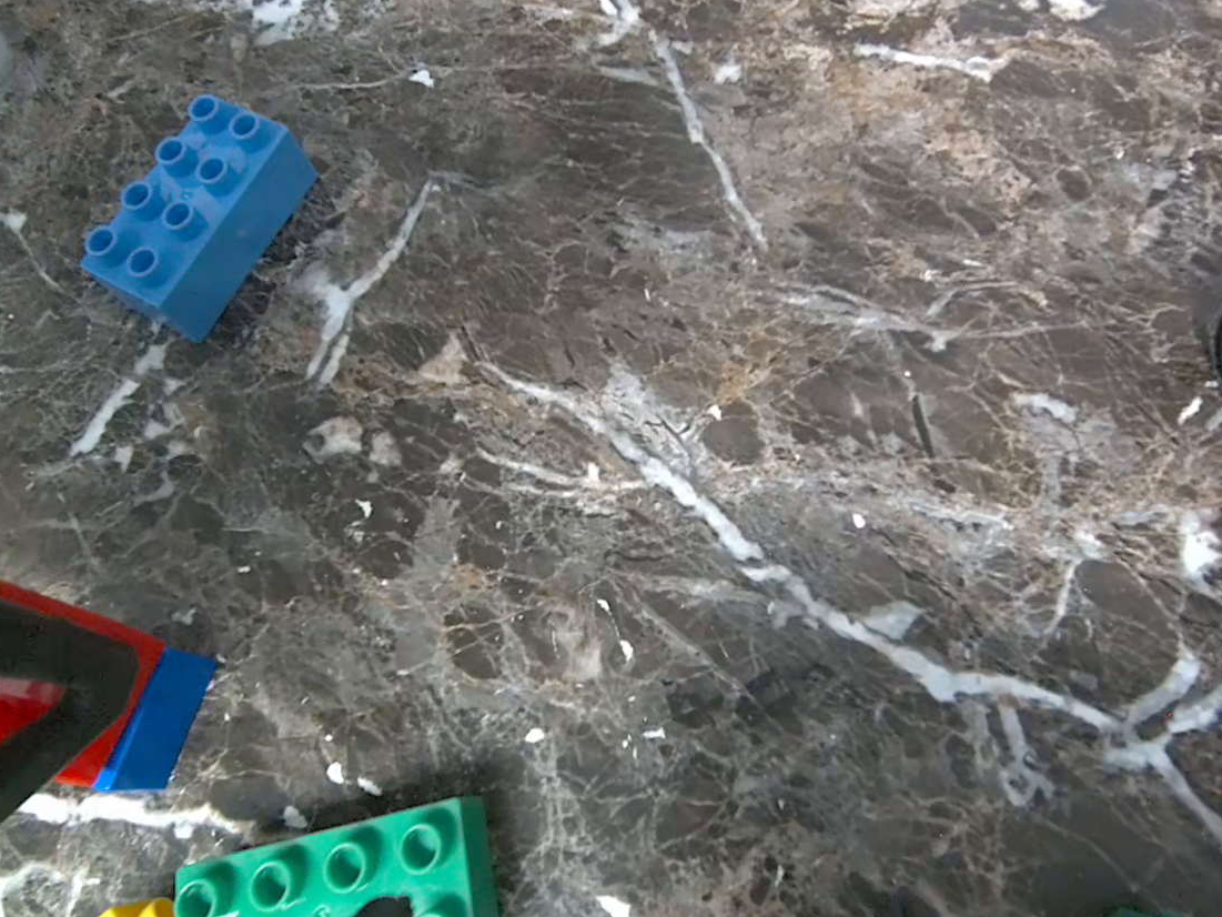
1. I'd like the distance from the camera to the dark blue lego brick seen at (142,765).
roughly 17.5 centimeters
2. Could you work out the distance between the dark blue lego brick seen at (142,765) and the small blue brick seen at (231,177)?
roughly 15.1 centimeters
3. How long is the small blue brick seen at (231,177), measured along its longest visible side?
roughly 6.4 centimeters
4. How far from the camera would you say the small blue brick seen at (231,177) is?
roughly 21.6 centimeters
